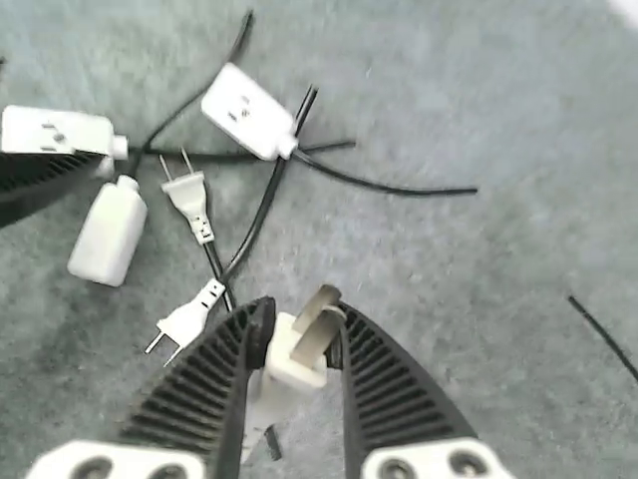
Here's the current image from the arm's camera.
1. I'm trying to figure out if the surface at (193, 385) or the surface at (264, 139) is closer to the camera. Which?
the surface at (193, 385)
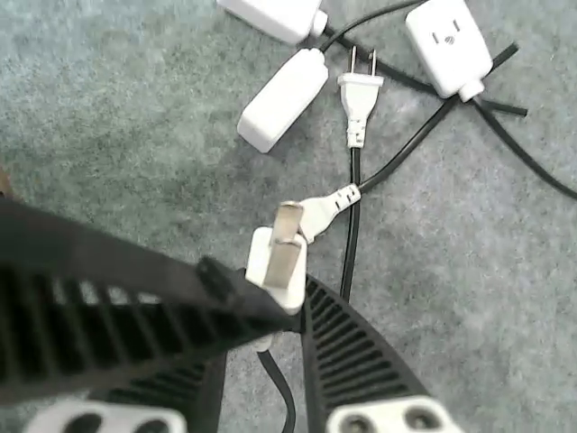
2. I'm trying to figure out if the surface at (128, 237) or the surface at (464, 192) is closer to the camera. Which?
the surface at (128, 237)
